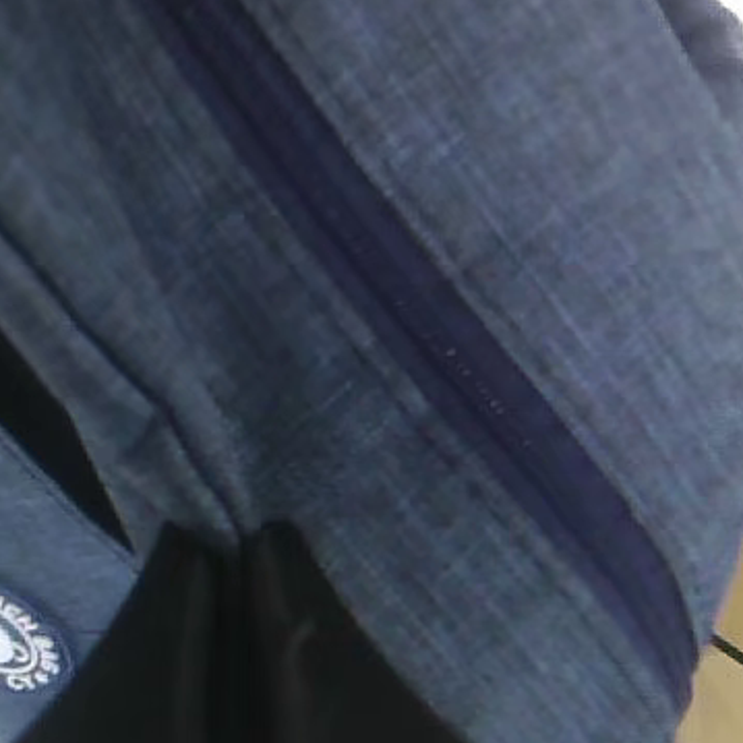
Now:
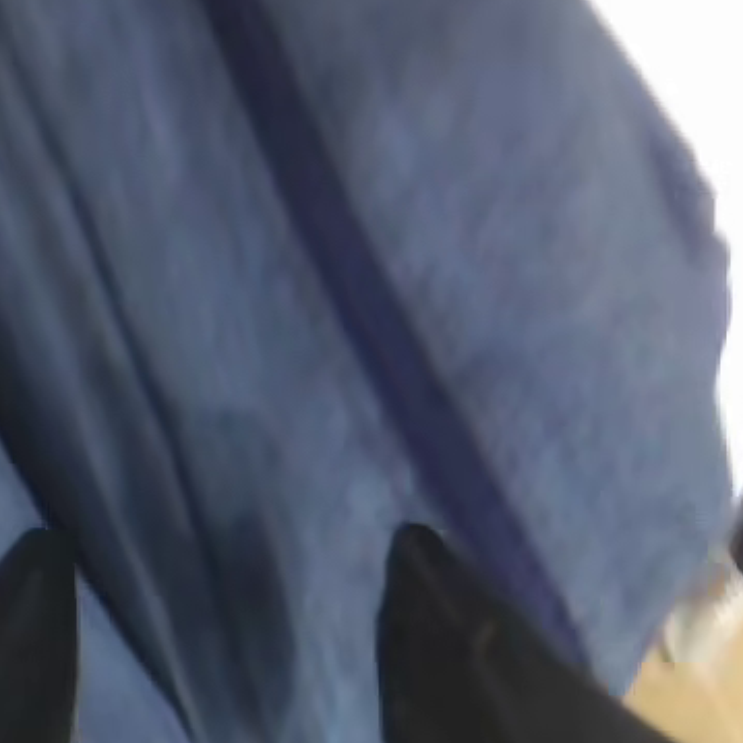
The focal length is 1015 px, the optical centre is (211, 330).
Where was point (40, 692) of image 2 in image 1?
on the gripper
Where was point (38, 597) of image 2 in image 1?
on the gripper
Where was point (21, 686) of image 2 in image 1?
on the gripper
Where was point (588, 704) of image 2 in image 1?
on the gripper
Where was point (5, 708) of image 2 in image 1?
on the gripper
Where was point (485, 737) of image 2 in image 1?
on the gripper
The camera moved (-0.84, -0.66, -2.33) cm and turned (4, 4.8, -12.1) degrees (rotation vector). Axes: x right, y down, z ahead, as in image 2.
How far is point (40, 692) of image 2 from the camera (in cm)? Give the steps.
Same point in image 1: it moves with the camera, so can't triangulate
Depth by eye ≈ 9.6 cm
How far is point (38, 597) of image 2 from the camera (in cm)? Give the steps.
Same point in image 1: it moves with the camera, so can't triangulate
Depth by eye ≈ 9.8 cm
